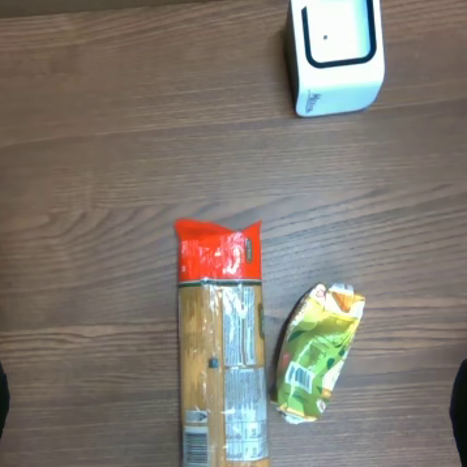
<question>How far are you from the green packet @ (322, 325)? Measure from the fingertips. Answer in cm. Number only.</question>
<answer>32.7</answer>
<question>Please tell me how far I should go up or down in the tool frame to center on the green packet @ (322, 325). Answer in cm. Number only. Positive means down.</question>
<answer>18.4</answer>
